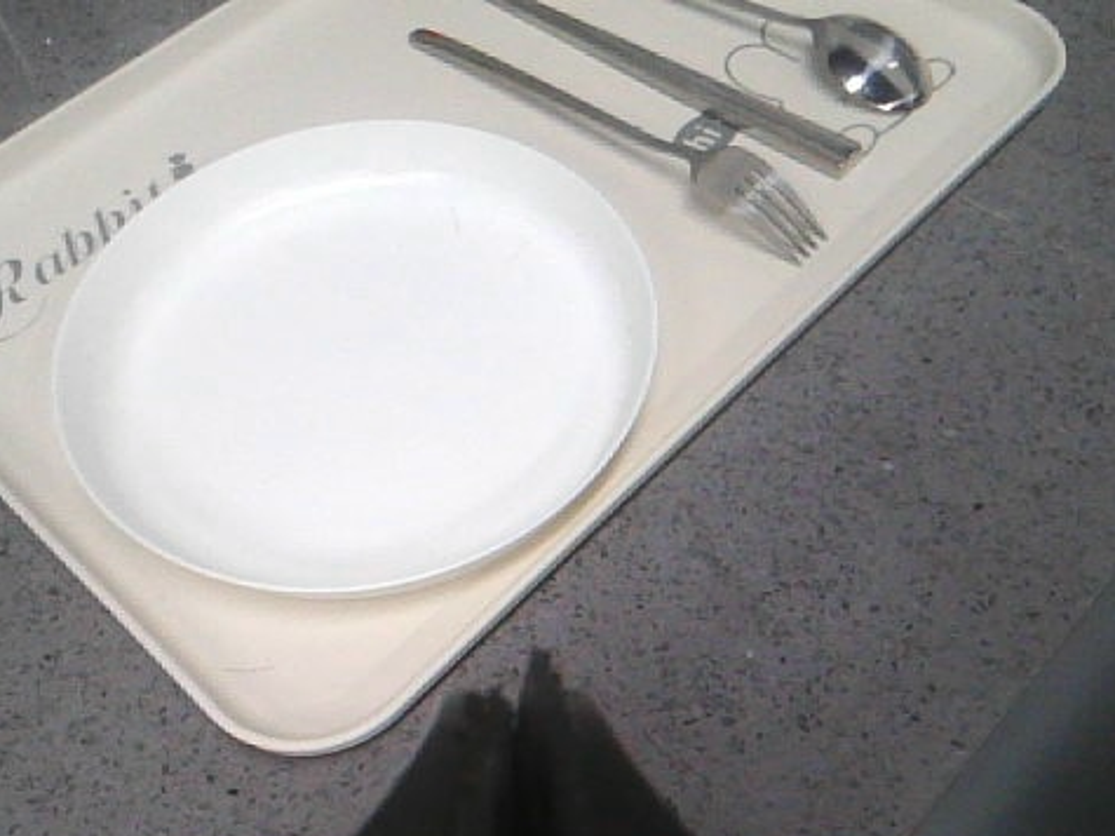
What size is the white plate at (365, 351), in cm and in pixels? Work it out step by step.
Real span ~ 18.2 cm
Edges: (55, 358), (653, 358)
Apparent span = 653 - 55 = 598 px
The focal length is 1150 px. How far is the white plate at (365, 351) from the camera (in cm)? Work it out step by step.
Distance = focal length * real span / apparent span = 1150 * 18.2 / 598 = 35.0 cm
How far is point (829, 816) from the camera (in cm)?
28.7
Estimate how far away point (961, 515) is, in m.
0.33
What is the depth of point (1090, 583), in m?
0.31
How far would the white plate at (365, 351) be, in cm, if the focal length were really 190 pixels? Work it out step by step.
Distance = focal length * real span / apparent span = 190 * 18.2 / 598 = 5.8 cm
